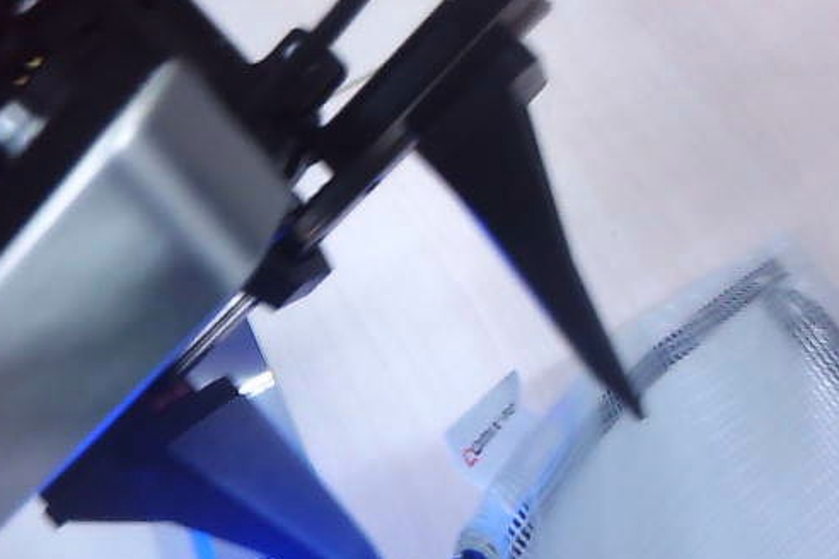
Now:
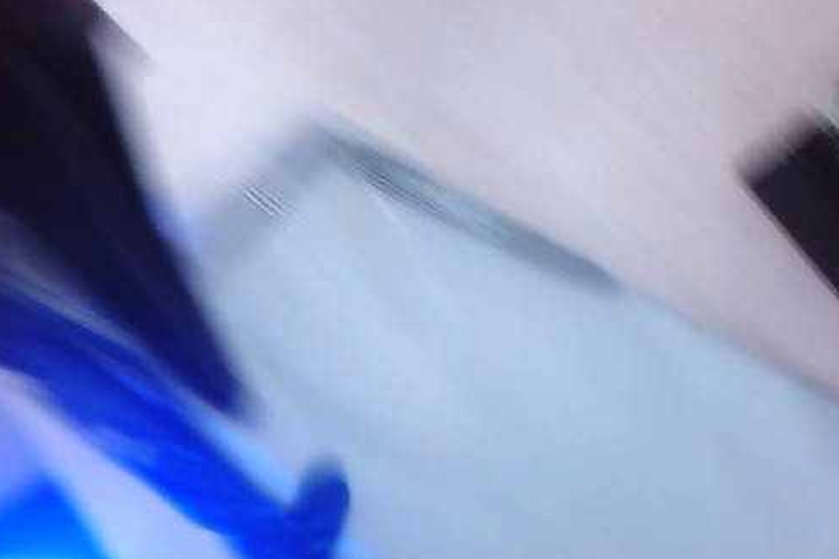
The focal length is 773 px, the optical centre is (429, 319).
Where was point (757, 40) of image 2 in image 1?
out of view
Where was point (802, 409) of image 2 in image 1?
out of view
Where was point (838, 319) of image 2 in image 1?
out of view
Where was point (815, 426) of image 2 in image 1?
out of view
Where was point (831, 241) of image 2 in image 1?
out of view
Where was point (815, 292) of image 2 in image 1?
out of view
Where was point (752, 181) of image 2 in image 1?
out of view
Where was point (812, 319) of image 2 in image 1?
out of view
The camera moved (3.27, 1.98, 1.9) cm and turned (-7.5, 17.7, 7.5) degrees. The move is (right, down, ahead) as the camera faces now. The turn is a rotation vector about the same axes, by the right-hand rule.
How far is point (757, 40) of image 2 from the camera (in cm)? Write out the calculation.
Match in image 1: out of view, so can't triangulate
Estimated depth: about 37.8 cm
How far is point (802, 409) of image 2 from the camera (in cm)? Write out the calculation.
Match in image 1: out of view, so can't triangulate
Estimated depth: about 34.1 cm
